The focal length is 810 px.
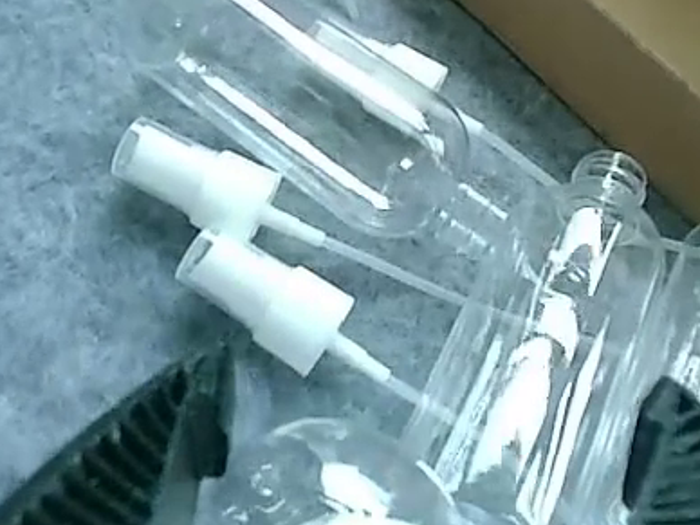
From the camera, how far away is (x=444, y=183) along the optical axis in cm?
26.6

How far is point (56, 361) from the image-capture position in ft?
0.730

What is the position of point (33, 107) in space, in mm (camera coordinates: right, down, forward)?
(-100, -49, 251)

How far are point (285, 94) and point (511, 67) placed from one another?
0.288 feet

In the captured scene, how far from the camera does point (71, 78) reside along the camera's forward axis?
0.846 feet

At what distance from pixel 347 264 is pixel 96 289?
7.5 centimetres

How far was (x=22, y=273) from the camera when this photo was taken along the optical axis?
230mm

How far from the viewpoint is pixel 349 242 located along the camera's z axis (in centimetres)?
25.2

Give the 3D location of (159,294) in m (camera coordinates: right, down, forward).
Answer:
(-0.056, 0.010, 0.235)

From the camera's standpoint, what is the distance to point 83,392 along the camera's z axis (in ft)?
0.724

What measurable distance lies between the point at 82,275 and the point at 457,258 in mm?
114

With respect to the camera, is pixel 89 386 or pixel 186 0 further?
pixel 186 0

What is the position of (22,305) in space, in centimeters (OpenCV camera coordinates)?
(-9.2, 1.2, 22.6)

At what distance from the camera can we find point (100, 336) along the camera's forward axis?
0.227 meters

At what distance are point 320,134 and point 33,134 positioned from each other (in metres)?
0.091

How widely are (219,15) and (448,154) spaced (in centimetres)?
9.3

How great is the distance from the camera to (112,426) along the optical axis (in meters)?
0.106

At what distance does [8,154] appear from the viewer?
24.3 centimetres

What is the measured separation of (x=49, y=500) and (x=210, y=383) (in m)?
0.032

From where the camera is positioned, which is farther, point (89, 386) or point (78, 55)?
point (78, 55)
